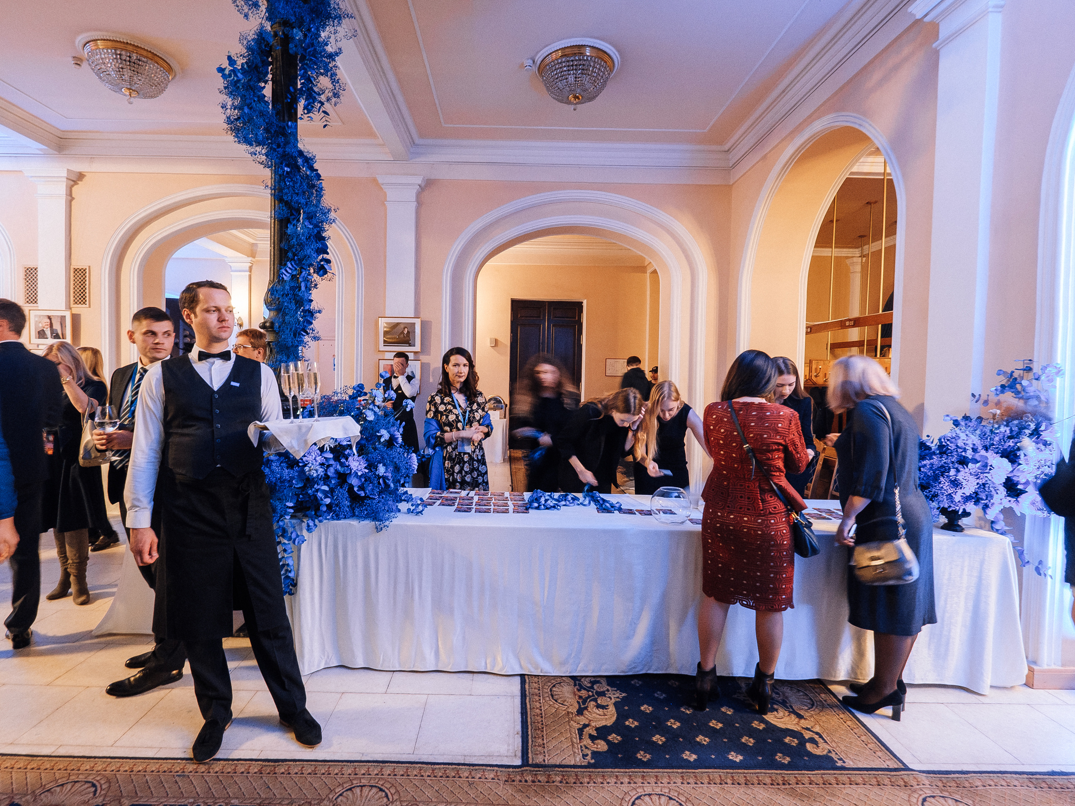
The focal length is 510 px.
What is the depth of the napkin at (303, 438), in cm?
187.1
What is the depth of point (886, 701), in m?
2.224
